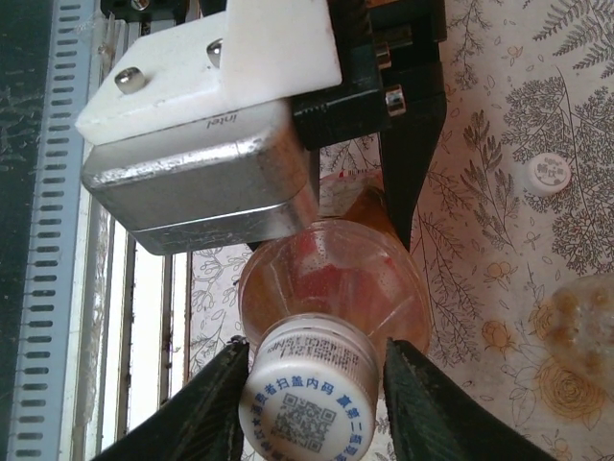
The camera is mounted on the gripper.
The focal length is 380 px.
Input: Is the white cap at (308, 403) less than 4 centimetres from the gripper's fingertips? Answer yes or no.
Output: Yes.
